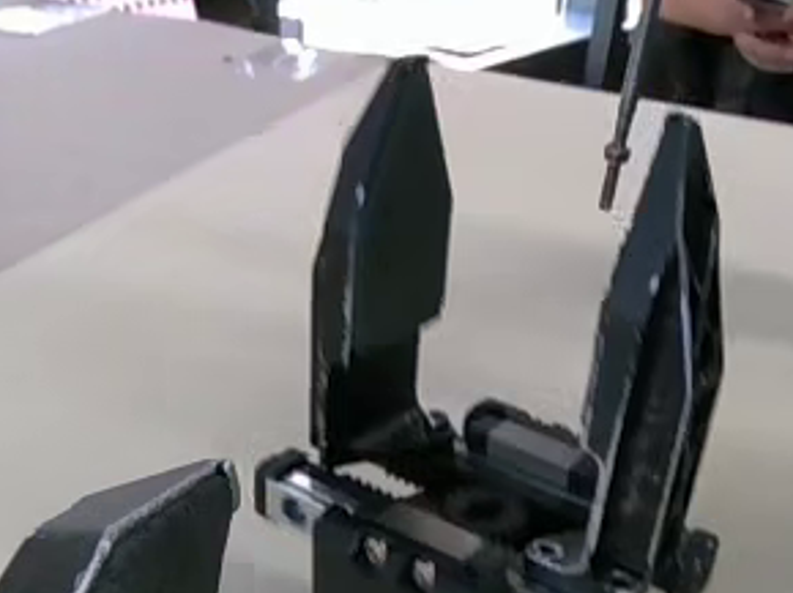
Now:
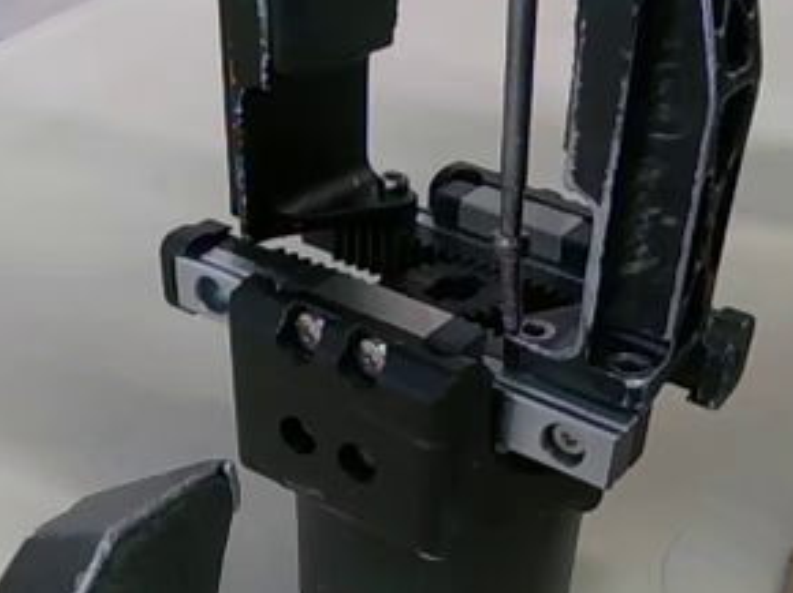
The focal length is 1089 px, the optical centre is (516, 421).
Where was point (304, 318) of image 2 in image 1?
[370, 541]
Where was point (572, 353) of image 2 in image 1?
[577, 570]
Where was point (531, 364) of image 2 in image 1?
[544, 577]
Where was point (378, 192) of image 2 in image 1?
[425, 429]
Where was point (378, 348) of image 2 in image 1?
[428, 568]
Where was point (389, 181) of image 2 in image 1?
[434, 419]
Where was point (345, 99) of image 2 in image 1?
[402, 359]
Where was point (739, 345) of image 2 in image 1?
[705, 563]
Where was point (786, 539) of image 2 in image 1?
out of view
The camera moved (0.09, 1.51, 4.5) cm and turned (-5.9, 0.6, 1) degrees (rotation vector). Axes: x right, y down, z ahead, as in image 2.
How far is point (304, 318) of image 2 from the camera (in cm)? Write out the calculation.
Match in image 1: (370, 541)
Lens distortion: small
Corrected for the turn = (370, 541) rotated by (5.9, -0.6, -1) degrees = (360, 431)
Shift in y = 431 - 318 = 113 px
Pixels from centre = 431 - 421 = 10 px
Depth = (focal length × move down - pixels from centre × move ahead) / shift = (1089 × 1.51 - 10 × 4.5) / 113 = (1644.39 - 45) / 113 = 1599.39 / 113 = 14.2 cm
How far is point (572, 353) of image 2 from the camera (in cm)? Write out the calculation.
Match in image 1: (577, 570)
Lens distortion: small
Corrected for the turn = (577, 570) rotated by (5.9, -0.6, -1) degrees = (567, 456)
Shift in y = 456 - 353 = 103 px
Pixels from centre = 456 - 421 = 35 px
Depth = (focal length × move down - pixels from centre × move ahead) / shift = (1089 × 1.51 - 35 × 4.5) / 103 = (1644.39 - 157.5) / 103 = 1486.89 / 103 = 14.4 cm
